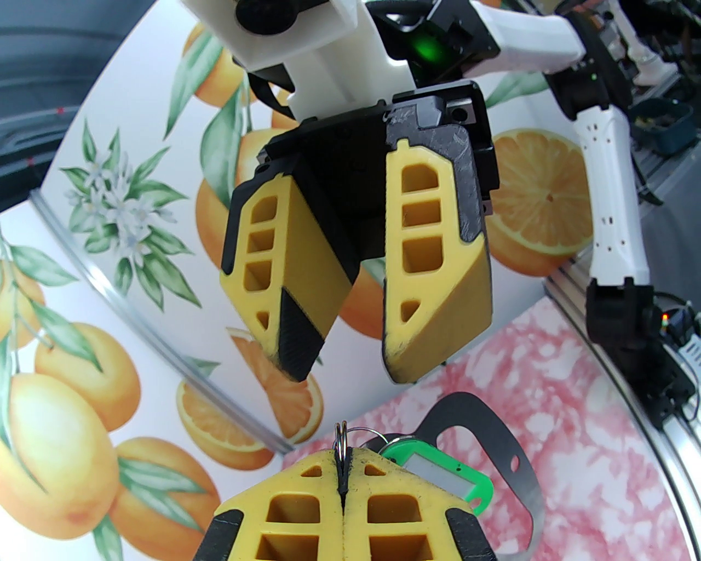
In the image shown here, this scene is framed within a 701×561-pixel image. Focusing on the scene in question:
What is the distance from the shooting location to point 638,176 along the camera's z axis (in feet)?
1.636

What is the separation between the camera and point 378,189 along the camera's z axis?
0.140 m

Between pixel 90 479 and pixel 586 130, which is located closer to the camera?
pixel 586 130

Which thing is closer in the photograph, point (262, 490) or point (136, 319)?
point (262, 490)

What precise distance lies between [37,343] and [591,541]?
90.5 centimetres

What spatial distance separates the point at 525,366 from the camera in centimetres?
51.7

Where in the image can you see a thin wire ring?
(343, 432)

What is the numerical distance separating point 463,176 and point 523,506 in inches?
16.63

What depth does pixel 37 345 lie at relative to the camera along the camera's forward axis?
50.9 cm

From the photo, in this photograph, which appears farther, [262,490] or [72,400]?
[72,400]

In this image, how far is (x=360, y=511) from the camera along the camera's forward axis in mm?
62

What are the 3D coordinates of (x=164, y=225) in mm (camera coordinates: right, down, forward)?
(-355, -112, 668)

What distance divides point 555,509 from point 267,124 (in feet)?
2.280

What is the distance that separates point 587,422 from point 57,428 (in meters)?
0.825

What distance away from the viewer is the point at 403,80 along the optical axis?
0.123 metres

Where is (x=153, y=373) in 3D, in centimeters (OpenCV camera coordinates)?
(-41.9, 20.4, 72.4)

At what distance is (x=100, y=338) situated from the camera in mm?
658

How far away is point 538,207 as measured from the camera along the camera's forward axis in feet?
1.908
